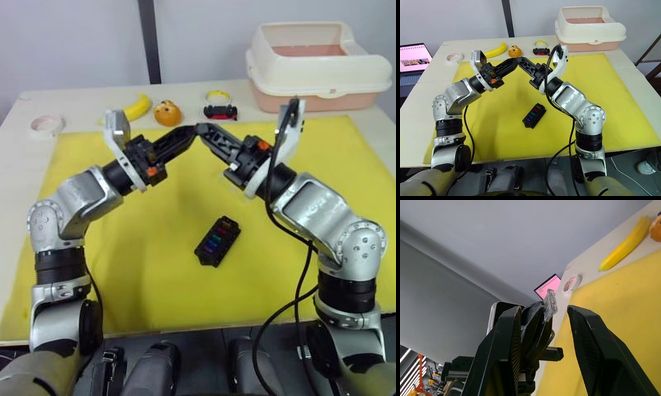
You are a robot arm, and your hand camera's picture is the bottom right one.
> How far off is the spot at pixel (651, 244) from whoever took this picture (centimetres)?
39.6 centimetres.
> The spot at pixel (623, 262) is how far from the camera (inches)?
18.0 inches.
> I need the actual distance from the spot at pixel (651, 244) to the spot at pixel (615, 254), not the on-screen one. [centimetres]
9.0 centimetres.
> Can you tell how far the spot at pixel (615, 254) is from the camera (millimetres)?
472 millimetres.
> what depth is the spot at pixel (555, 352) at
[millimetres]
182 millimetres.
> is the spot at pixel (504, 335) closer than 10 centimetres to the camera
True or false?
True.
